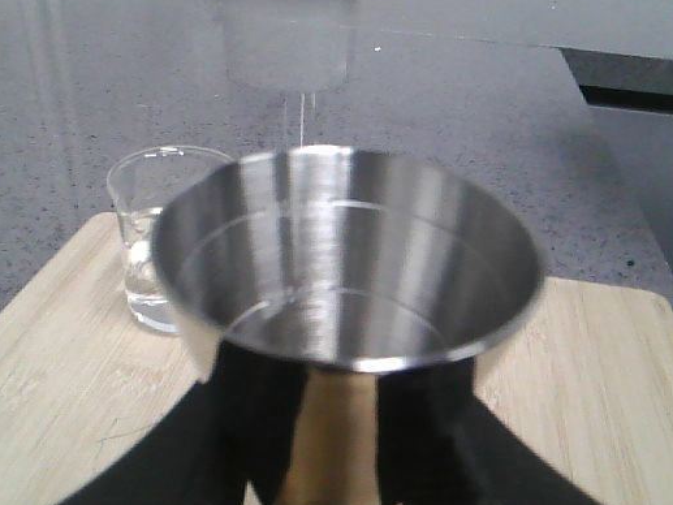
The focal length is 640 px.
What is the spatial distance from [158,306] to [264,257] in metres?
0.166

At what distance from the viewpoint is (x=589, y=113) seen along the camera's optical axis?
21.21 inches

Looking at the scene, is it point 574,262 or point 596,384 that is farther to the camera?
point 574,262

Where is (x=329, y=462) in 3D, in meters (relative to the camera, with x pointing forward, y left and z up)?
(0.077, 0.001, -0.024)

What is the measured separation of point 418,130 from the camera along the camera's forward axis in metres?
0.486

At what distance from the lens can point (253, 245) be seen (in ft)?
0.328

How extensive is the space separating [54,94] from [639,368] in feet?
1.461

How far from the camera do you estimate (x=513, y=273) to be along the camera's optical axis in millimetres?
82

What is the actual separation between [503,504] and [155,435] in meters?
0.042

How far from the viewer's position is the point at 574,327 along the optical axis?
278 mm

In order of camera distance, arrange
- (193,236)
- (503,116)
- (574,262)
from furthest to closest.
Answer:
(503,116) → (574,262) → (193,236)

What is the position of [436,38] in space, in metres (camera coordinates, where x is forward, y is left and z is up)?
(0.699, -0.111, 0.237)

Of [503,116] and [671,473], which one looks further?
[503,116]

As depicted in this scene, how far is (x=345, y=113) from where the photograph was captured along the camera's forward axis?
50.2cm

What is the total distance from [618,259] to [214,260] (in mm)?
313

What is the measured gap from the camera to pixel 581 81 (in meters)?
0.717

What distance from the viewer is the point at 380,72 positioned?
592 millimetres

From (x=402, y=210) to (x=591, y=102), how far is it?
2.331 feet

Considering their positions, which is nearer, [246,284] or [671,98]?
[246,284]

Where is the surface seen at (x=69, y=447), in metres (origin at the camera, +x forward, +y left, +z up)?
(0.210, 0.085, -0.061)

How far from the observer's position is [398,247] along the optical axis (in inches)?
4.03

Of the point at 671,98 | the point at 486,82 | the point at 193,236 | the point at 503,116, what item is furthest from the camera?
the point at 671,98

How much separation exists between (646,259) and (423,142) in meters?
0.174
